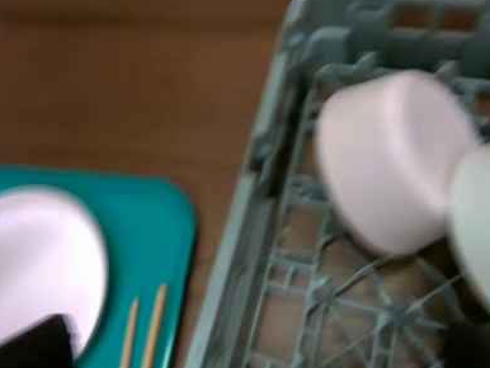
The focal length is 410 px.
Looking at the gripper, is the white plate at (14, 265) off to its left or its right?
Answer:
left
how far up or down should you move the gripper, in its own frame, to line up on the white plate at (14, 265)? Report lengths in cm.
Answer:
down 14.5
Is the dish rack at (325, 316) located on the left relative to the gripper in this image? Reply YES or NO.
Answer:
NO.
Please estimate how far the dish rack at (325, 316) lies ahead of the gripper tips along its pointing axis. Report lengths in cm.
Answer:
16.7
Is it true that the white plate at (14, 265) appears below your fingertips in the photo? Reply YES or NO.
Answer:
NO.
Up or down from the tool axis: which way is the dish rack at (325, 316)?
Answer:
down
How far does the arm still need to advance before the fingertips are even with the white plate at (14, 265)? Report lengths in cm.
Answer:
23.0
